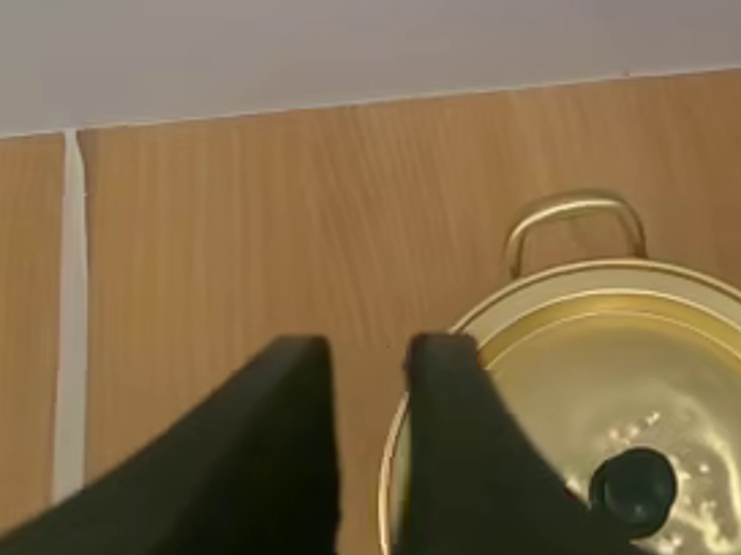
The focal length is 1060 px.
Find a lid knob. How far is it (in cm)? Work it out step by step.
Pixel: (636, 480)
Endpoints: (607, 459), (667, 519)
Size in the image = sqrt((667 - 607)^2 + (519 - 459)^2) = 85 px
True size ≈ 2.7 cm
Distance from the camera = focal length * true size / size in the image = 1060 * 2.7 / 85 = 33.7 cm
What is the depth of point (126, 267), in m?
0.470
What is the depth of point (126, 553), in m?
0.074
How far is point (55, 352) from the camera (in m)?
0.453
